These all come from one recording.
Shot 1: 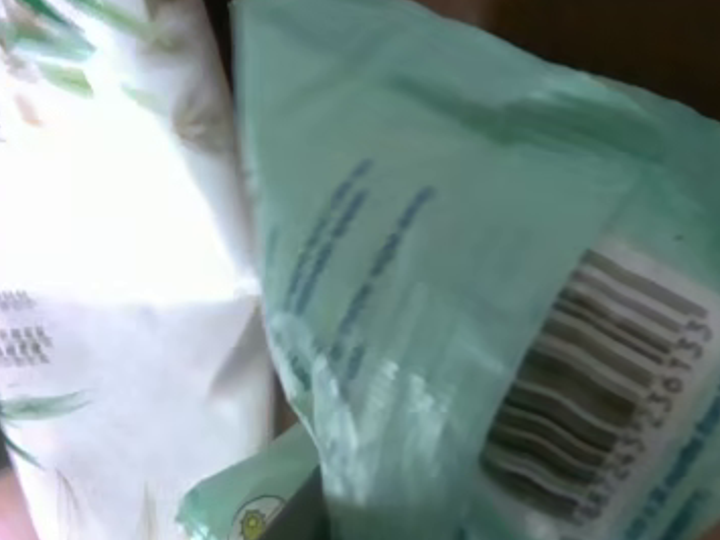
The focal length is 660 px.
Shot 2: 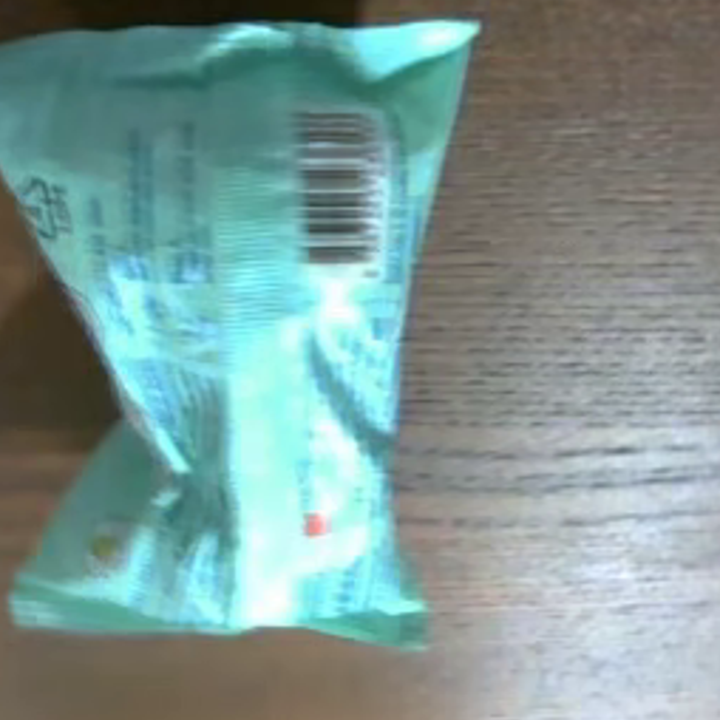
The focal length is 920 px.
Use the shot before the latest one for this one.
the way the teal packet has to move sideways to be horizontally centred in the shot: left.
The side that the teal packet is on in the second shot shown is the left.
